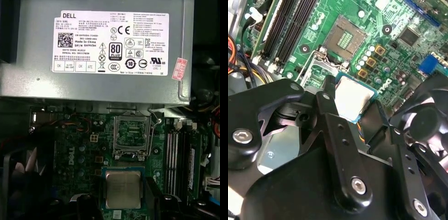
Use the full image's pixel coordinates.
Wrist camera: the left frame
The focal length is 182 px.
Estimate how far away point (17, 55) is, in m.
0.121
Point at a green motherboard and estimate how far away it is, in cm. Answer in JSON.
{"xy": [81, 151], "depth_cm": 26.2}
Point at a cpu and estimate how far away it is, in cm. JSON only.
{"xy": [123, 188], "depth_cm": 15.4}
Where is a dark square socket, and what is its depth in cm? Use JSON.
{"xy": [131, 134], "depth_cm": 26.2}
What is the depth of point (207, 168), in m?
0.255
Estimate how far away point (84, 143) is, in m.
0.262
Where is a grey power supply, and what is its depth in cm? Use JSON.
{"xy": [104, 51], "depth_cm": 12.1}
